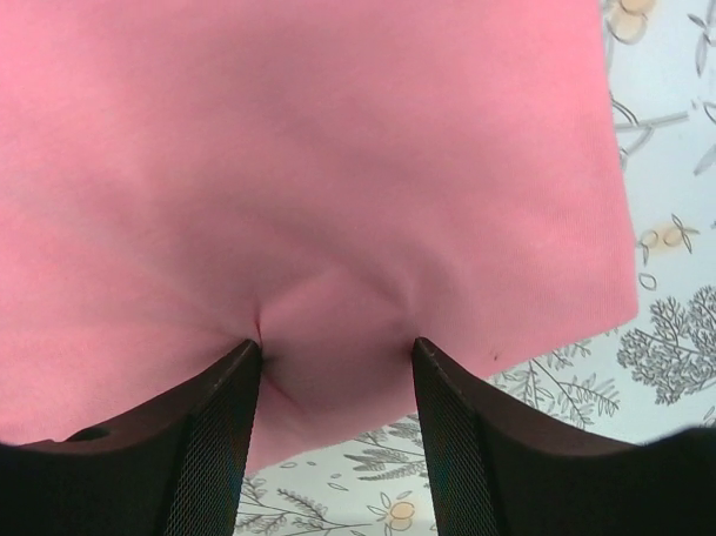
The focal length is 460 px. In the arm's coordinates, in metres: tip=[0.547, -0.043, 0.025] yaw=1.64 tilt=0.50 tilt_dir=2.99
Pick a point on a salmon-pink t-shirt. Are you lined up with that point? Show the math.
Salmon-pink t-shirt: pixel (316, 153)
Where the gripper would land: (334, 338)
Gap right in the picture: about -0.004 m
Gap up in the picture: about 0.059 m
Picture right, in the arm's axes = (cos(yaw), sin(yaw)) = (cos(1.64), sin(1.64)) = (-0.069, 0.998)
Picture up, in the arm's axes = (-sin(yaw), cos(yaw)) = (-0.998, -0.069)
Move = gap right * picture right + gap up * picture up = -0.004 * (-0.069, 0.998) + 0.059 * (-0.998, -0.069) = (-0.059, -0.008) m
Goal = tip + move = (0.547, -0.043) + (-0.059, -0.008) = (0.488, -0.051) m
Distance to move = sqrt((-0.059)^2 + (-0.008)^2) = 0.060 m
Lined up (within 0.02 m)? 0.060 >= 0.02, so no
